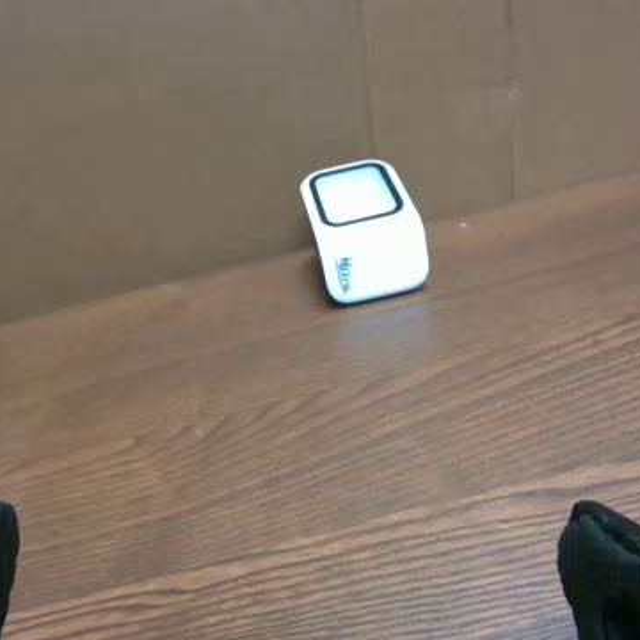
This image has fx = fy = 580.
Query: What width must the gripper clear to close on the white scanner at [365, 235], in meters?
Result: approx. 0.089 m
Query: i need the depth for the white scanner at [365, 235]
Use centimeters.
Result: approx. 48.1 cm
